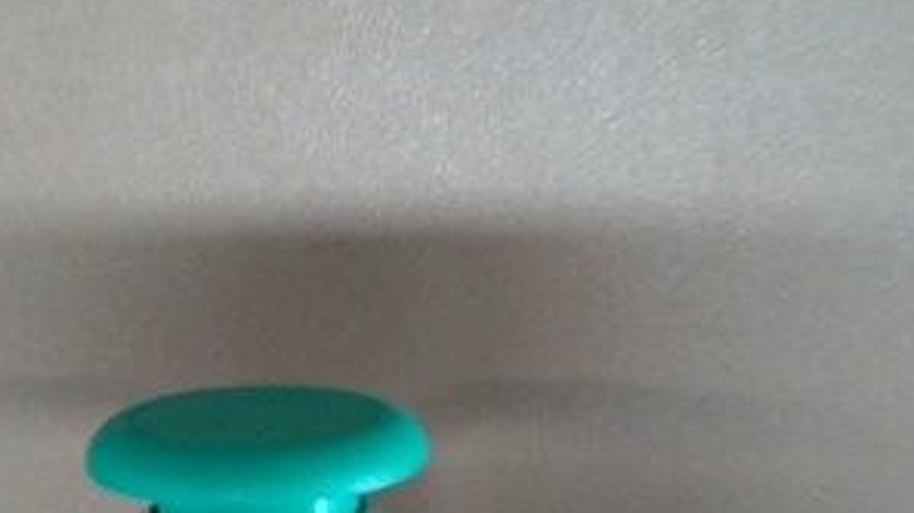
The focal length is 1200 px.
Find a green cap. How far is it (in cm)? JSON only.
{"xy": [248, 471], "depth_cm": 13.1}
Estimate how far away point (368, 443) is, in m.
0.137
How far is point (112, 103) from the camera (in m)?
0.180
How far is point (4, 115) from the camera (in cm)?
18.1
